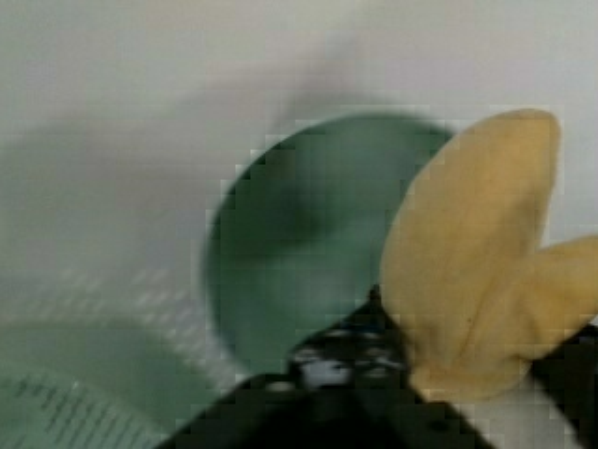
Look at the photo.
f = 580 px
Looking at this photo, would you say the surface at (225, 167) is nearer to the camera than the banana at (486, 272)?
no
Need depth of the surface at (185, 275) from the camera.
~28.1 cm
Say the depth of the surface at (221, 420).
~9.8 cm
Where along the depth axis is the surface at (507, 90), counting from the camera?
~28.1 cm
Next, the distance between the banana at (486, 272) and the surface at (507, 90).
~16.7 cm
